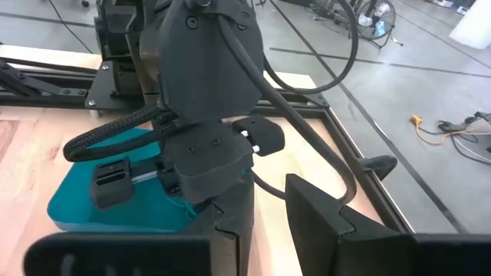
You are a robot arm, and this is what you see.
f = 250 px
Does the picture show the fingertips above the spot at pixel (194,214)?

Yes.

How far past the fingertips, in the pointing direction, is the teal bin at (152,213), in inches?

5.9 inches forward.

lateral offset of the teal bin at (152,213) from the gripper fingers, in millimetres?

124 millimetres left.

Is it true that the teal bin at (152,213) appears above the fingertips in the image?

No.

